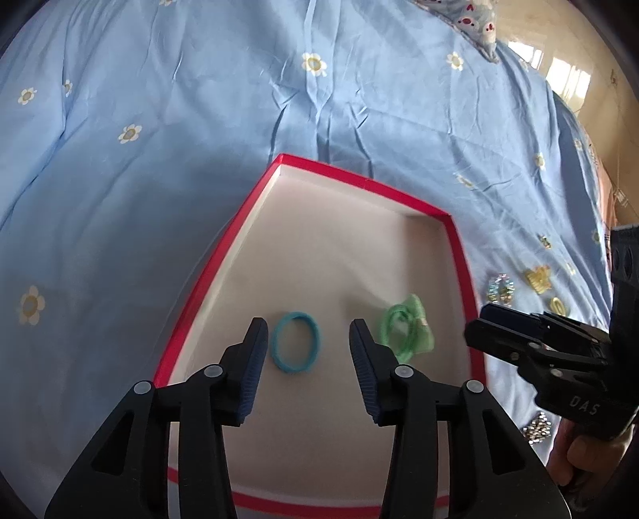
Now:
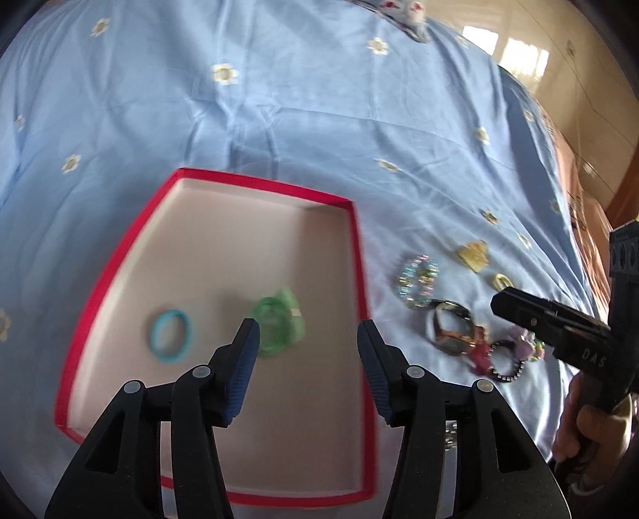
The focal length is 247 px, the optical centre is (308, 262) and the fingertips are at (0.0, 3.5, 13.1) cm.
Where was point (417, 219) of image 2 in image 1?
[497, 239]
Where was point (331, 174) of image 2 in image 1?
[422, 184]
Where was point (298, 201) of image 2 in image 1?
[401, 207]
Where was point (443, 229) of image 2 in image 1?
[515, 251]
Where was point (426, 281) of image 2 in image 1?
[506, 299]
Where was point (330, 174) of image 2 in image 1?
[422, 184]
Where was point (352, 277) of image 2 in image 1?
[459, 290]
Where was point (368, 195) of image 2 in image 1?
[456, 209]
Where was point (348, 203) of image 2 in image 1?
[446, 216]
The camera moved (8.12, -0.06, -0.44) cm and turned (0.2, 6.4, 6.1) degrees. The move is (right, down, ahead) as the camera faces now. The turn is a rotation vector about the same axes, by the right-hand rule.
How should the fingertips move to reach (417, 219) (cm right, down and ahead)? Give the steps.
Match in image 1: (497, 239)
Lens distortion: too large to triangulate
Depth by eye ≈ 29.8 cm
Right of the camera ≈ 14.4 cm
Down from the camera ≈ -5.6 cm
From the fingertips = (right, down, depth) − fingertips = (14.4, -5.6, 29.8) − (0.0, 3.5, 13.1) = (14.4, -9.1, 16.7) cm
Between the fingers? no
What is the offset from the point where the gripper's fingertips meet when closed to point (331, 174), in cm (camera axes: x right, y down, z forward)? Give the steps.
Match in image 1: (422, 184)
Lens distortion: too large to triangulate
Depth by eye ≈ 31.9 cm
Right of the camera ≈ 3.2 cm
Down from the camera ≈ -11.9 cm
From the fingertips = (right, down, depth) − fingertips = (3.2, -11.9, 31.9) − (0.0, 3.5, 13.1) = (3.2, -15.4, 18.8) cm
Between the fingers? no
